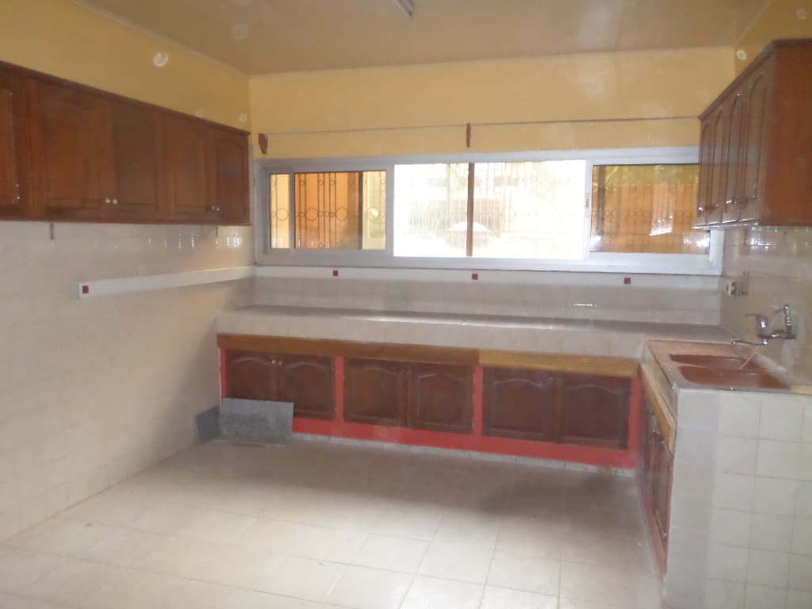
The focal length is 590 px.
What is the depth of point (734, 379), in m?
2.471
